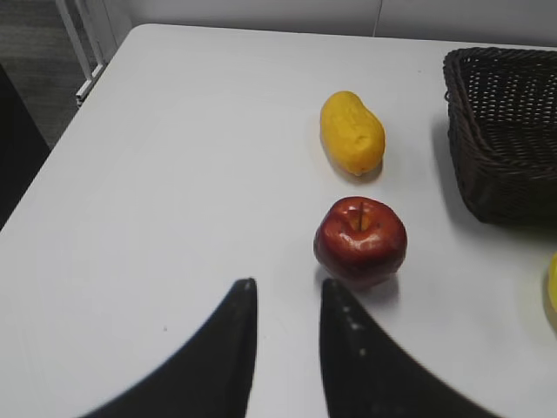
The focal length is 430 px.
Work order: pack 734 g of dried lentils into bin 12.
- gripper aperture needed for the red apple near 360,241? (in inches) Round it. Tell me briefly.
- roughly 3 inches
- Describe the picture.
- A dark gripper reaches over a white table holding a red apple, a yellow fruit that looks like a lemon, part of another yellow object and a dark woven basket.
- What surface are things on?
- A plain white tabletop.
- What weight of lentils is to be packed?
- The work order says to pack 734 g of dried lentils.
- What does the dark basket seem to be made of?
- It seems to be made of woven wicker or a plastic imitation of it.
